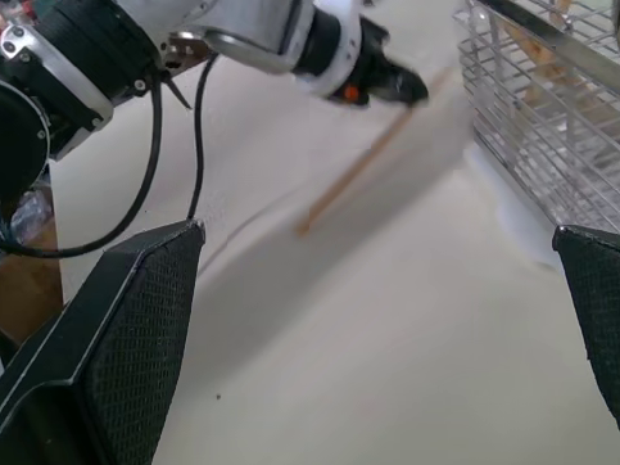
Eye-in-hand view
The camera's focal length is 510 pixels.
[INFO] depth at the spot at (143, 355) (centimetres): 7.2
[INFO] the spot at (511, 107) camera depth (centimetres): 30.4
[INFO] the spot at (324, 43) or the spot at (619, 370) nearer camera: spot at (619, 370)
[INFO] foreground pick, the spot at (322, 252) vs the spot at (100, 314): spot at (100, 314)
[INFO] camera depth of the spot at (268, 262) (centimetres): 35.8
